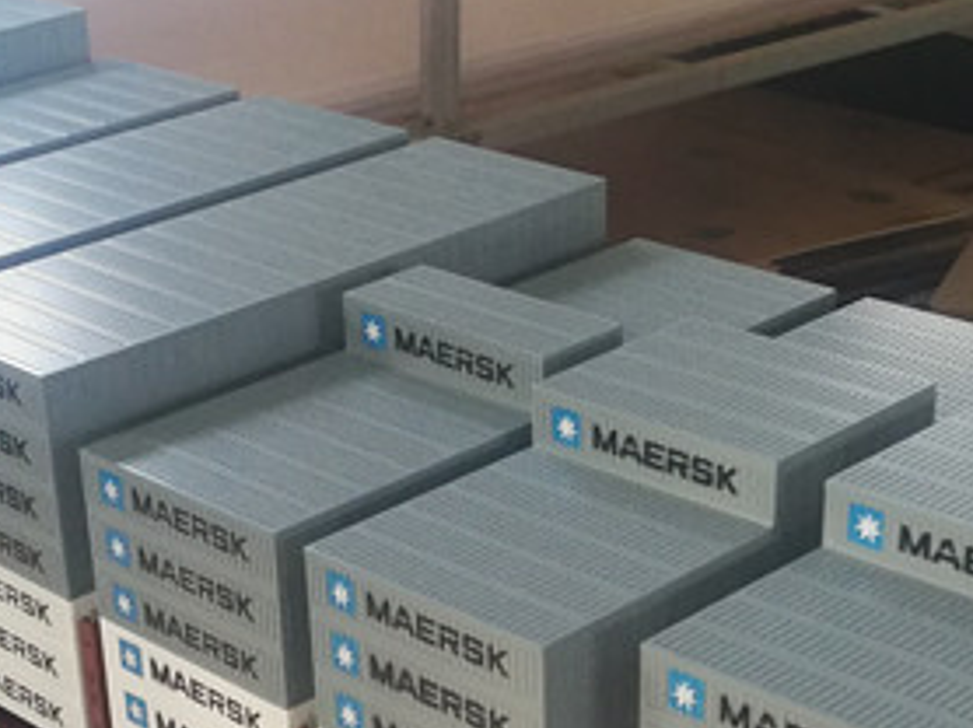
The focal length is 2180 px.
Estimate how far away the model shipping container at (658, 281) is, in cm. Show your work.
Endpoints: (518, 291), (816, 283)
Actual size ≈ 9.9 cm
Apparent size = √((816 − 518)² + (291 − 283)²) = 298 px
Depth = focal length × actual size ÷ apparent size = 2180 × 9.9 ÷ 298 = 72.4 cm
